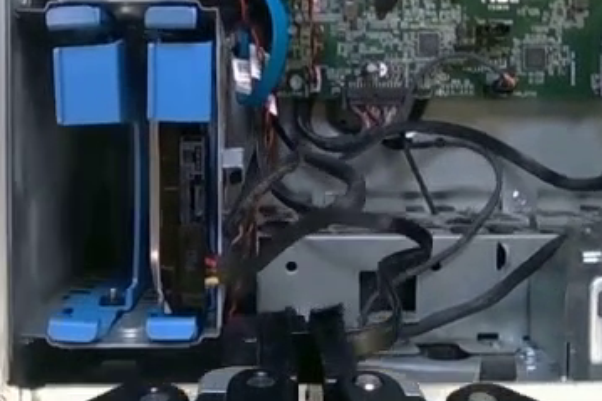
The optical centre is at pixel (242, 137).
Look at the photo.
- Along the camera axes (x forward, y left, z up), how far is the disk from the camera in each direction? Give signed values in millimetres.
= (226, 17, -17)
